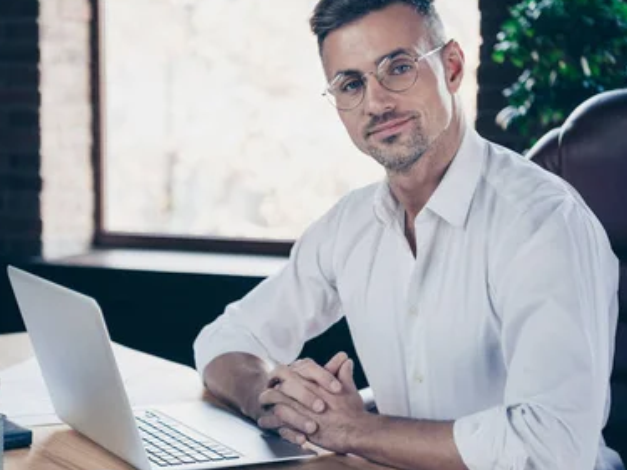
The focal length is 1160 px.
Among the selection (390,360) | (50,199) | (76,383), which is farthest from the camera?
(50,199)

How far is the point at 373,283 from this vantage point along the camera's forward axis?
6.66 feet

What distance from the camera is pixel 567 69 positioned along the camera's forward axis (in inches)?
120

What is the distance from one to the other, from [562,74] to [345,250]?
118cm

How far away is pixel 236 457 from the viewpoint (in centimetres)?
162

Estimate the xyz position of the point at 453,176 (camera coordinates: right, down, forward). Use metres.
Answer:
(0.23, -0.10, 1.94)

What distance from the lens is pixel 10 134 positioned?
4.04 meters

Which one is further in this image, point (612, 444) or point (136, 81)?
point (136, 81)

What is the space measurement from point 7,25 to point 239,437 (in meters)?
2.66

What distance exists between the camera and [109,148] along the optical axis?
4.24 meters

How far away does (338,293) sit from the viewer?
7.25 ft

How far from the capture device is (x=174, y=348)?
3.85 m

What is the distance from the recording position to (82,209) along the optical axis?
4.21 metres

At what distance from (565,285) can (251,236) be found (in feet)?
8.12

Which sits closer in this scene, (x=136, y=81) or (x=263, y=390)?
(x=263, y=390)

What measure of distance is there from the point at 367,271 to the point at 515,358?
438 mm

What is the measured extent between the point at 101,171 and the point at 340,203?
2.18 metres

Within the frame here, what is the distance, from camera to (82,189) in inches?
165

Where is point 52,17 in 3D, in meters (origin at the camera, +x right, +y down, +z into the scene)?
(-0.91, -0.76, 4.02)

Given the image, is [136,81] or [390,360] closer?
[390,360]

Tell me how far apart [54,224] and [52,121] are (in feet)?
1.20

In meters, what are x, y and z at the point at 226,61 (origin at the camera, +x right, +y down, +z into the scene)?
(-0.31, -0.62, 4.14)

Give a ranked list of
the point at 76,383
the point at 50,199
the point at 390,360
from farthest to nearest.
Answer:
the point at 50,199 → the point at 390,360 → the point at 76,383
